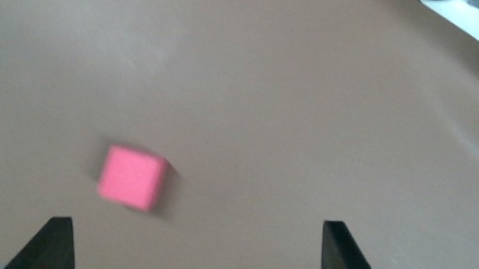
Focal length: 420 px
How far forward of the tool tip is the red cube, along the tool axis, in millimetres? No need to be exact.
336 mm

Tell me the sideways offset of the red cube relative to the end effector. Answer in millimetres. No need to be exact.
left: 101 mm

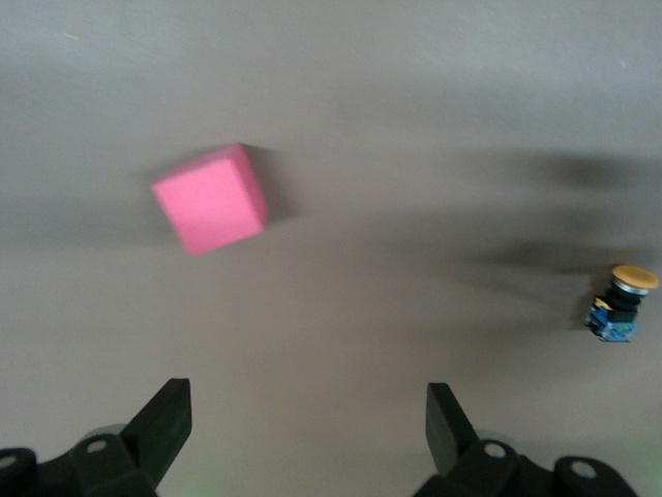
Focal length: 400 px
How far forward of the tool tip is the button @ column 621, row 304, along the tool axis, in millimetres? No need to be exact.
236 mm

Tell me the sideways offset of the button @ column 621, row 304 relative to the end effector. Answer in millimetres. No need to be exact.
right: 299 mm

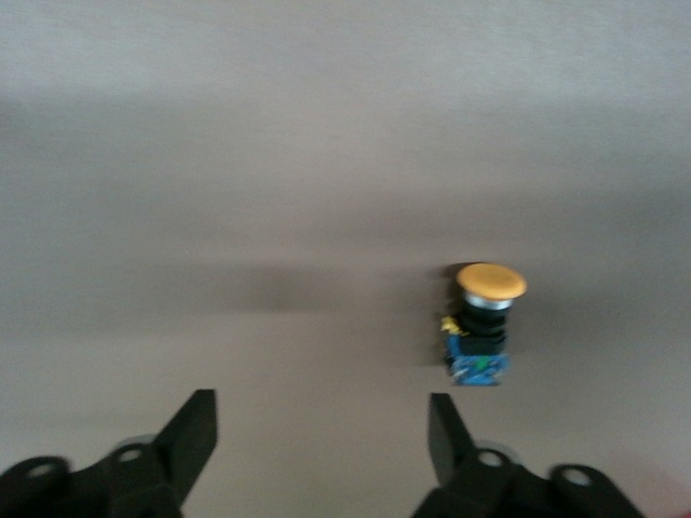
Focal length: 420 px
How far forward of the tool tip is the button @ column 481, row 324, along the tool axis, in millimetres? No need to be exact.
93 mm

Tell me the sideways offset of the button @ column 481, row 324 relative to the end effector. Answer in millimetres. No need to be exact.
right: 91 mm

